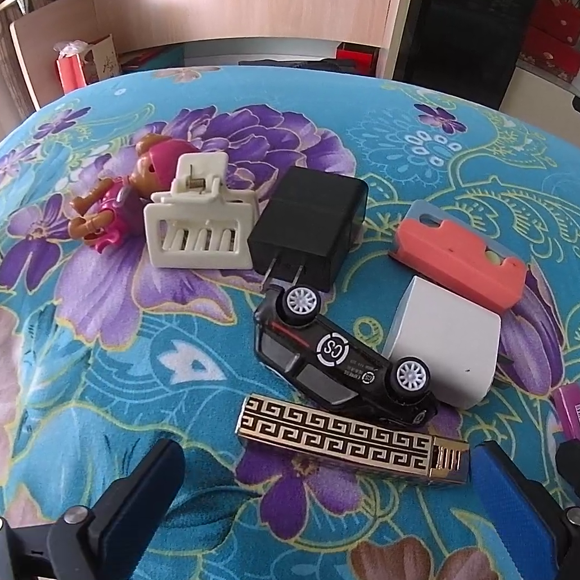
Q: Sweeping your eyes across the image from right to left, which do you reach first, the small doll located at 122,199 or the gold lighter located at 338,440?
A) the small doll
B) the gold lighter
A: B)
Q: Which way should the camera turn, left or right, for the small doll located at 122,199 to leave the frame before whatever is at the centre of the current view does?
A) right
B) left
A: A)
